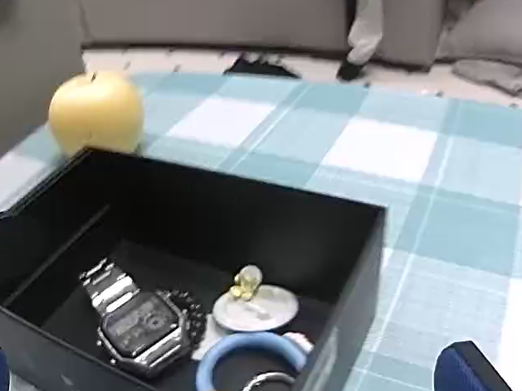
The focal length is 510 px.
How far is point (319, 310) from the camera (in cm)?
25.8
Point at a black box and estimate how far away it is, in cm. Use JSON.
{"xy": [174, 224], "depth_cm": 28.5}
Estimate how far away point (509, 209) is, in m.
0.30
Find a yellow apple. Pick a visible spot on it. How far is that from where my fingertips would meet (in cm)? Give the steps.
Where the fingertips would meet: at (228, 335), depth ≈ 12.9 cm
Yellow apple: at (95, 109), depth ≈ 36.4 cm
Ahead = object depth − fingertip depth = 36.4 − 12.9 = 23.5 cm
Right of the fingertips ≈ -9.6 cm
Down from the fingertips ≈ -9.9 cm
Total distance = √(ahead² + right² + down²) = √(23.5² + (-9.6)² + (-9.9)²) = 27.2 cm
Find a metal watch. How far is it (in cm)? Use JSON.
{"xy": [142, 325], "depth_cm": 23.5}
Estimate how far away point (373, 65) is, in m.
1.34
